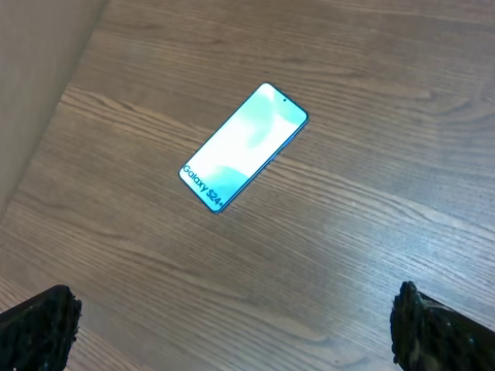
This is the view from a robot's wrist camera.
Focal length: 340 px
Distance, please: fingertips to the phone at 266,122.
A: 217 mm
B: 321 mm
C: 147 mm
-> B
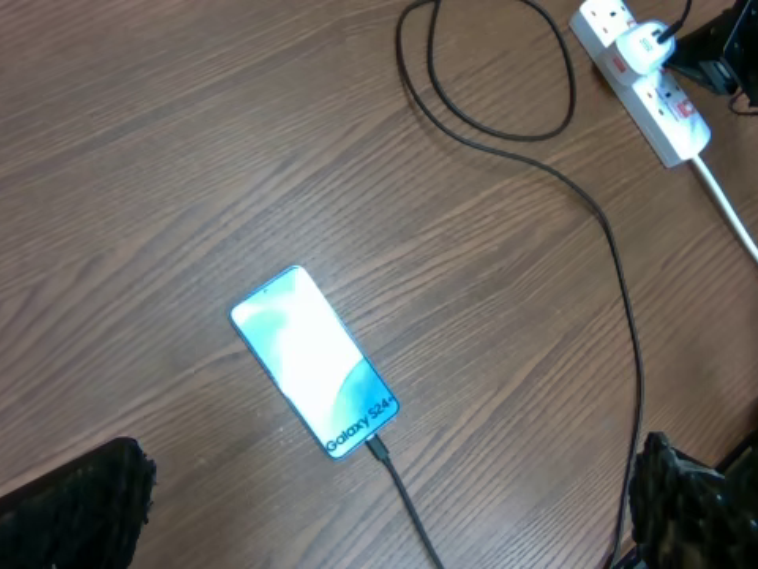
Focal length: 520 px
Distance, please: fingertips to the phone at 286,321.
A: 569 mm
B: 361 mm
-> B
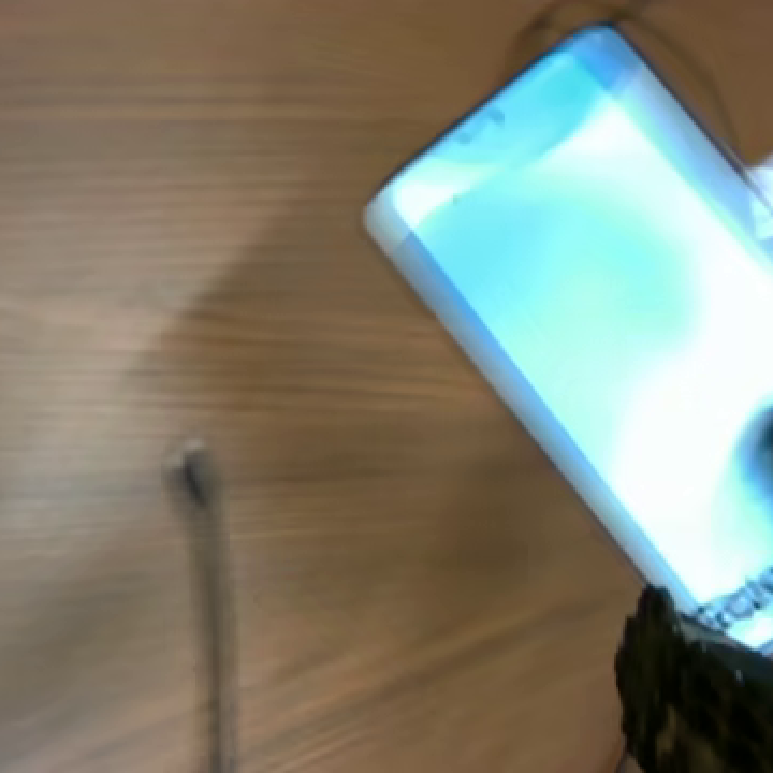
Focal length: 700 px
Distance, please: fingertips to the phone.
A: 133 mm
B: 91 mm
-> A
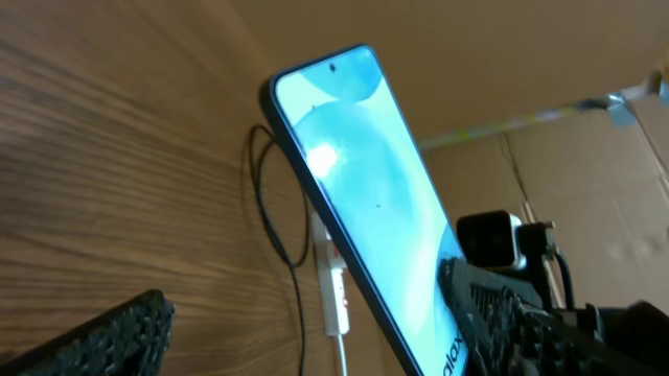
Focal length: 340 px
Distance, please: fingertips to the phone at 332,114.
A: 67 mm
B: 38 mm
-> A
